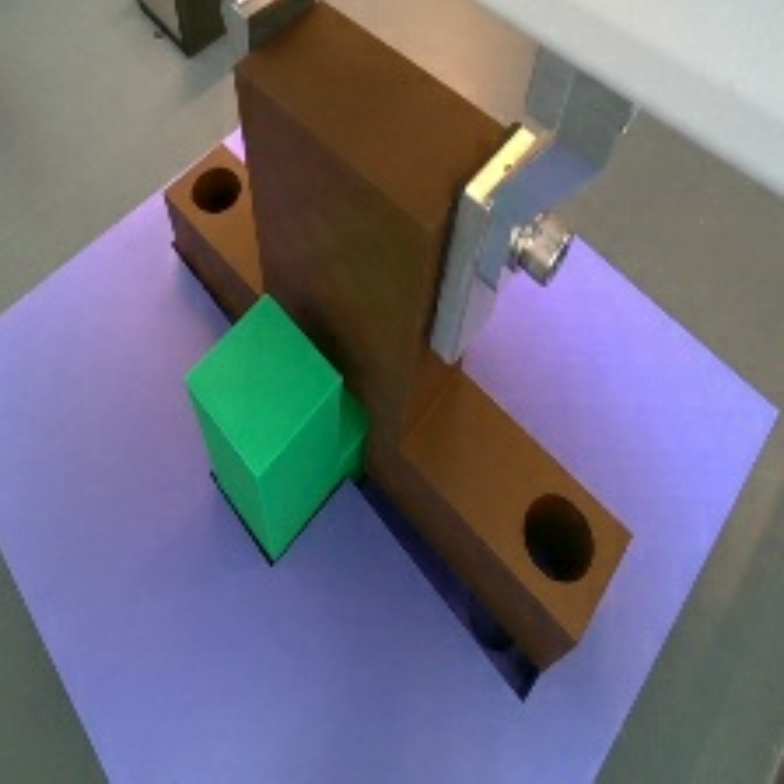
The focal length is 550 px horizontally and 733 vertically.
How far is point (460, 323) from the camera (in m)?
0.128
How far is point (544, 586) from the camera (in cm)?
15.2
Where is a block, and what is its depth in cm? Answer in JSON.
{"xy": [267, 407], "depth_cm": 14.1}
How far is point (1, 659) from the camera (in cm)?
21.5
